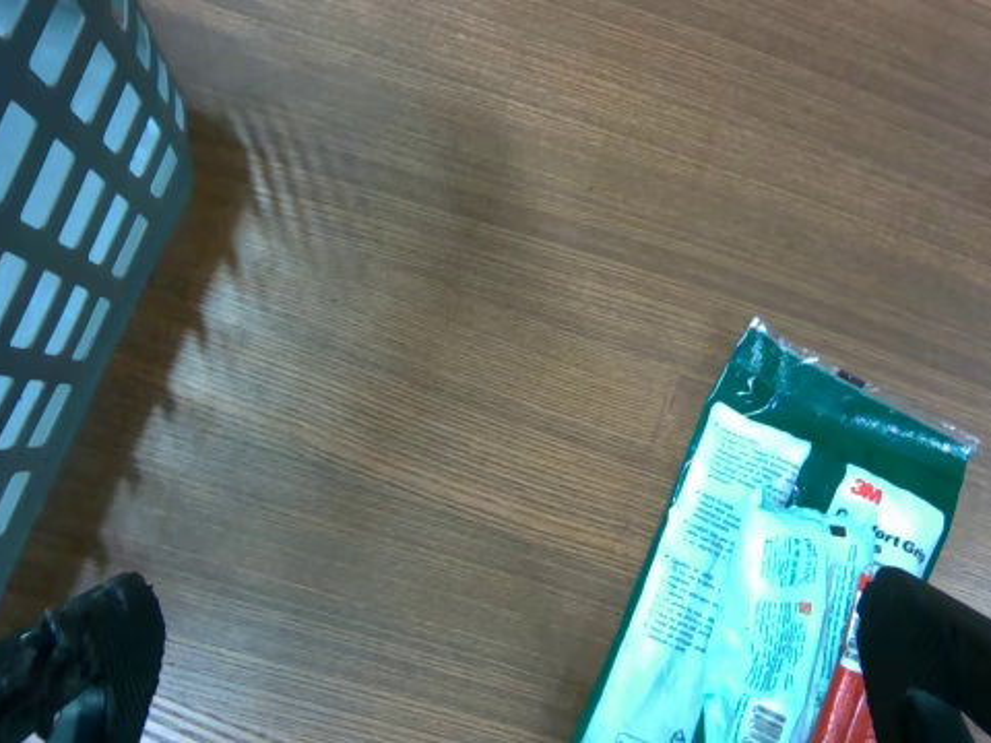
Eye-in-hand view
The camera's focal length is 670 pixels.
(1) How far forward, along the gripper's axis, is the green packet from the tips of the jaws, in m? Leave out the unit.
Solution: 0.205
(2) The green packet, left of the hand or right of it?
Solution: right
